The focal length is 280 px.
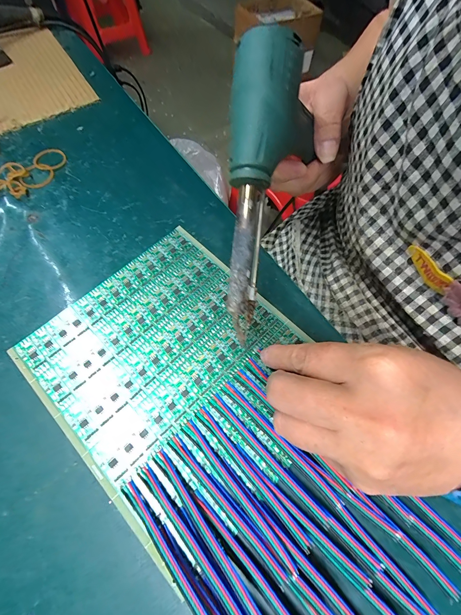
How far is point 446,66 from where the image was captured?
14.1 centimetres

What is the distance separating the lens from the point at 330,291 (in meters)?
0.260

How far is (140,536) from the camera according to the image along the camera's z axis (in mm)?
163

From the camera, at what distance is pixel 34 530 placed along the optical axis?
165 mm

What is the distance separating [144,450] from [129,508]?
3.2 cm

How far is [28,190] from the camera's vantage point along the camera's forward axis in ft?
0.894

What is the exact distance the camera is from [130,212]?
26.7cm

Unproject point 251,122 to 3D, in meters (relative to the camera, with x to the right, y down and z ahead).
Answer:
(0.013, -0.112, 0.170)

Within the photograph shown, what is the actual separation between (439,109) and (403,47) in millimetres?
62

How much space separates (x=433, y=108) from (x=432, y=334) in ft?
0.449

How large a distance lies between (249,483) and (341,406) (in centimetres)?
8.8

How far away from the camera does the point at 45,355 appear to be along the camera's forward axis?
0.205 meters

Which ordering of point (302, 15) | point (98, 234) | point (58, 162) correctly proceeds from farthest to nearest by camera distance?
point (302, 15), point (58, 162), point (98, 234)

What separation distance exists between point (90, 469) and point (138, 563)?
5.9cm

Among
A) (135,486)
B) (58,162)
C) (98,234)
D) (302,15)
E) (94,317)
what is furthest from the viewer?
(302,15)

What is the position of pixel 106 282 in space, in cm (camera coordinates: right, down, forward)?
(-10.2, -2.1, 23.1)

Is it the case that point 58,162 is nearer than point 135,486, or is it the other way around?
point 135,486

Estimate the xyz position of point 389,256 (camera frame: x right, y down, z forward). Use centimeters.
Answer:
(11.6, -3.7, 20.5)

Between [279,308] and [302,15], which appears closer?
[279,308]

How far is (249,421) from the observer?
7.46 inches

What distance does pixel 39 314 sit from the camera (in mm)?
221

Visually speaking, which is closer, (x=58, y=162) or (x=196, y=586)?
(x=196, y=586)

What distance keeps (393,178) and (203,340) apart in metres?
0.171
